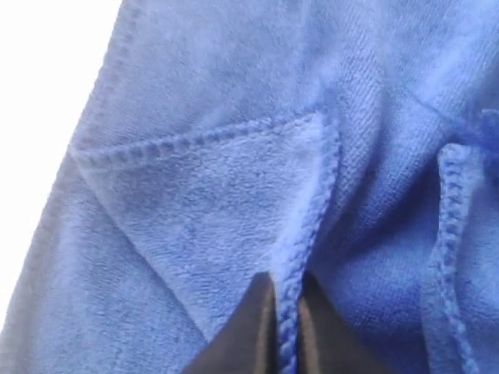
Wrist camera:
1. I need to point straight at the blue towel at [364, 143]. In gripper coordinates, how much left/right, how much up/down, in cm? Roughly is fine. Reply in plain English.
The alignment correction needed for the blue towel at [364, 143] in the end effector's frame is 2 cm to the right and 4 cm up.
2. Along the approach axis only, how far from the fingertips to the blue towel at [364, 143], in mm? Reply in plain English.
The approach-axis offset between the TCP and the blue towel at [364, 143] is 16 mm.
